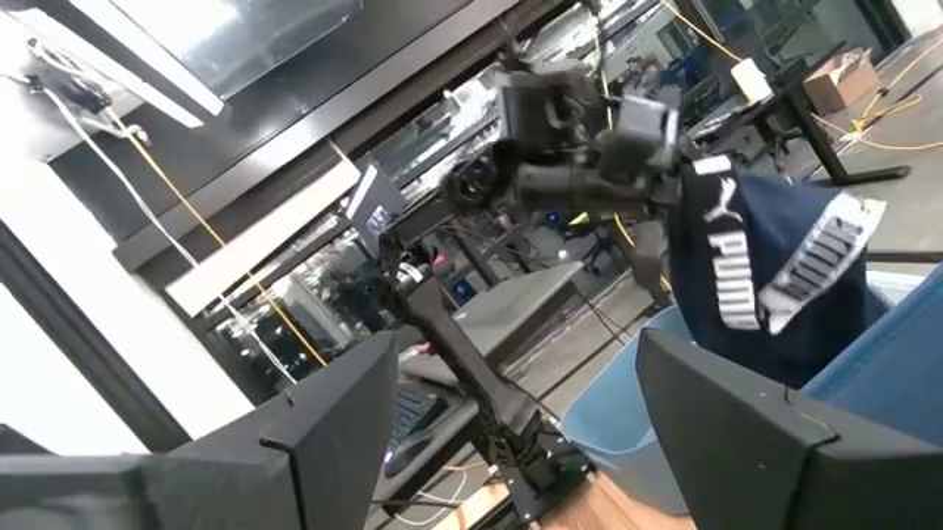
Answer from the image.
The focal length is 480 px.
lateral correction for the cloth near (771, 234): right 213 millimeters
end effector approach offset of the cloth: 255 millimeters
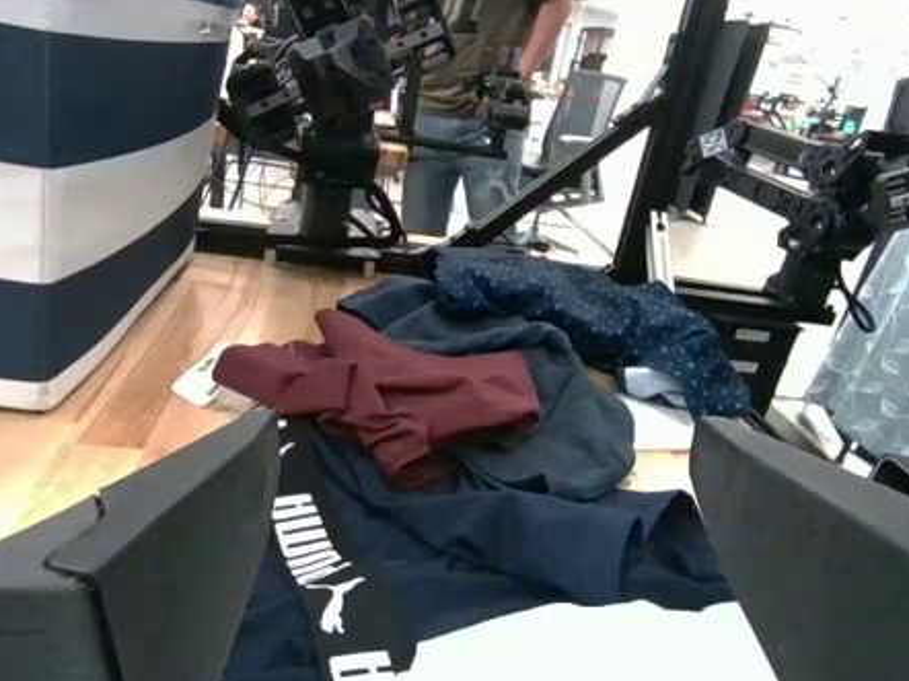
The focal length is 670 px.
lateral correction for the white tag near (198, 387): left 185 millimeters
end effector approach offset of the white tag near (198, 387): 361 millimeters
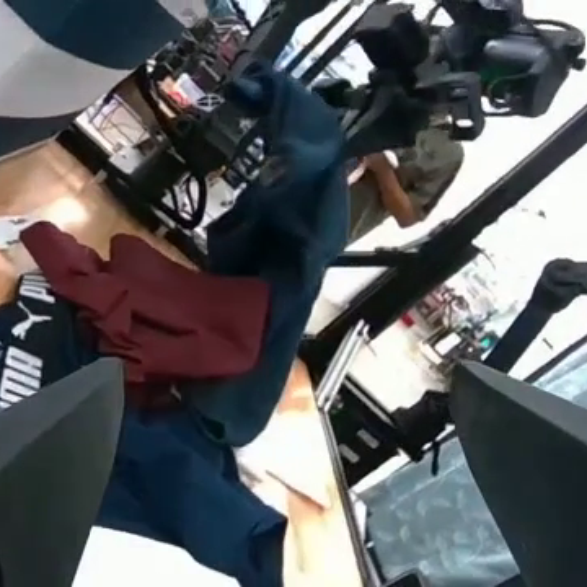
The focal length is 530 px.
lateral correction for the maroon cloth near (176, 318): left 60 millimeters
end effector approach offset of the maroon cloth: 304 millimeters
